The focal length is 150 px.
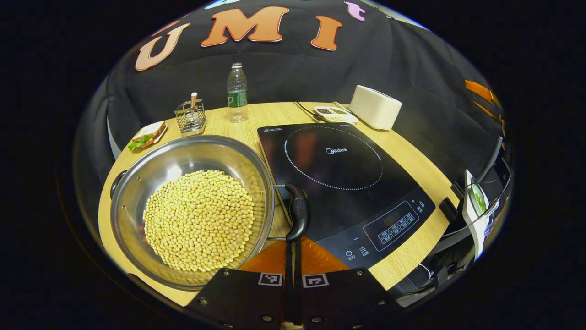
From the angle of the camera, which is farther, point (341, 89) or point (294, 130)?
point (341, 89)

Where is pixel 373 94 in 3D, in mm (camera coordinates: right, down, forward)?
(304, -310, 431)

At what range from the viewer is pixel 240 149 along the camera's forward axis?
0.697ft

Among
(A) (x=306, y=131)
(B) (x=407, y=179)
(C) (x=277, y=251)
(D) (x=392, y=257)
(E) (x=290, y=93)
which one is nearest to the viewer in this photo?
(C) (x=277, y=251)

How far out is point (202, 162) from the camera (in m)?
0.235

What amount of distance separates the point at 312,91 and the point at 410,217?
75.4cm

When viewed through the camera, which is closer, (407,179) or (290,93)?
(407,179)

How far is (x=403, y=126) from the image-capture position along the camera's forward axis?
0.692 m

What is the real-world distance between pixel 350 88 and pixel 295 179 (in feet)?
2.661

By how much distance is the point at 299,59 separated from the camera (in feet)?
1.678

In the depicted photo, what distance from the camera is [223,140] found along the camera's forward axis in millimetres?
221

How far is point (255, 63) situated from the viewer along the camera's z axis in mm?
488

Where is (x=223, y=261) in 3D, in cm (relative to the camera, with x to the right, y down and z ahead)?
(-8.8, 13.5, 13.1)

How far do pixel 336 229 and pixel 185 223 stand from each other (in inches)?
8.40

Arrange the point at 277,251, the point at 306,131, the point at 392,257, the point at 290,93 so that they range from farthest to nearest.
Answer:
the point at 290,93
the point at 306,131
the point at 392,257
the point at 277,251

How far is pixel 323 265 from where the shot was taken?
0.077 meters

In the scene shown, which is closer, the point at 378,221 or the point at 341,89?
the point at 378,221

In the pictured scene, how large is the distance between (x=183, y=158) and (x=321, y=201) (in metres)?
0.256

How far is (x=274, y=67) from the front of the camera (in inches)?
20.57

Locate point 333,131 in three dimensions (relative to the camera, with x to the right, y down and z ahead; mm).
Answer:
(97, -96, 329)

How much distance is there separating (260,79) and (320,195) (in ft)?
2.134

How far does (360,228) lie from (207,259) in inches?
8.06

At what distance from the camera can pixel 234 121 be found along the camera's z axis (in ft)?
1.413
